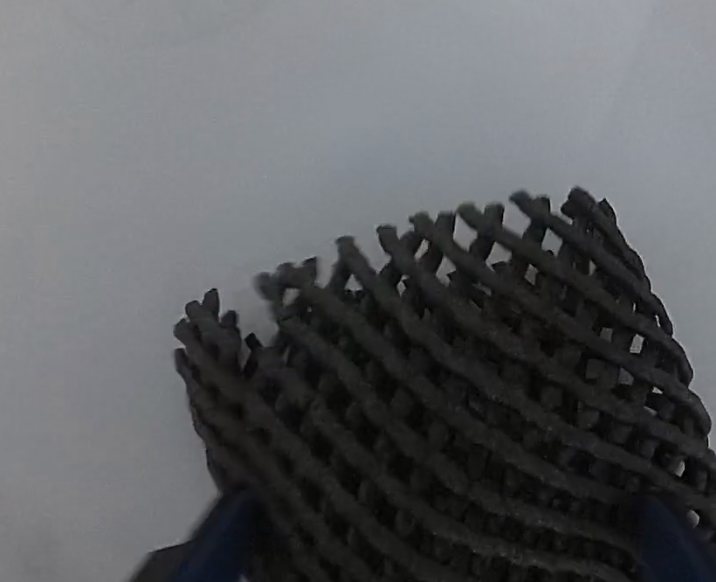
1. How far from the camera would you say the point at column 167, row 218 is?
roughly 6.4 inches
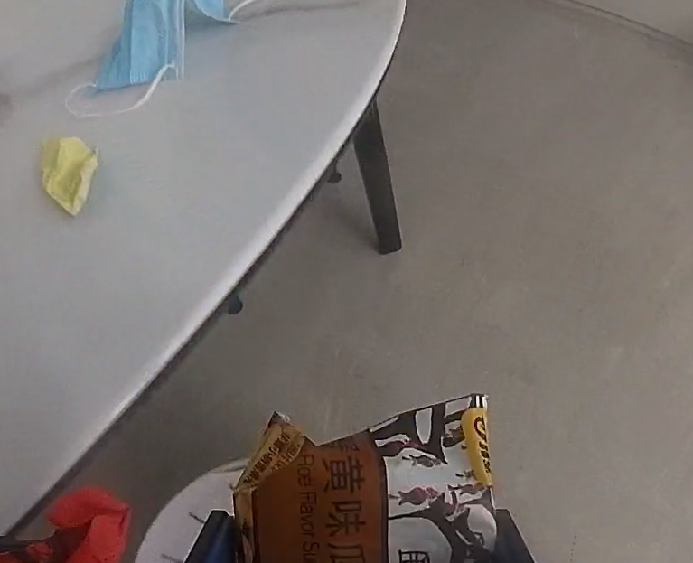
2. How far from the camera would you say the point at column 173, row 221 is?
roughly 11.8 inches
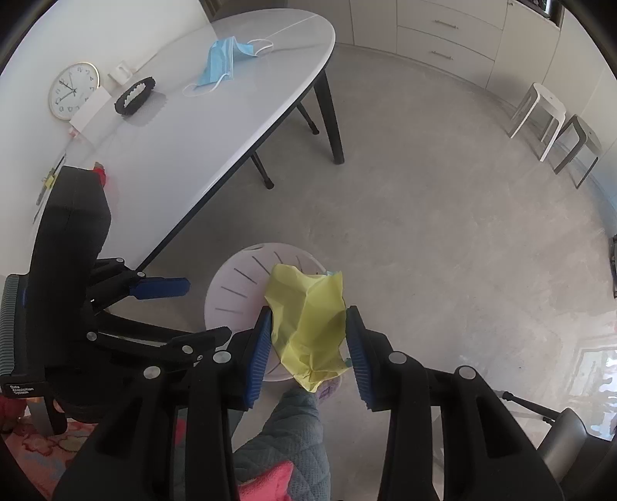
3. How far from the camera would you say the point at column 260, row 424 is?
roughly 31.2 inches
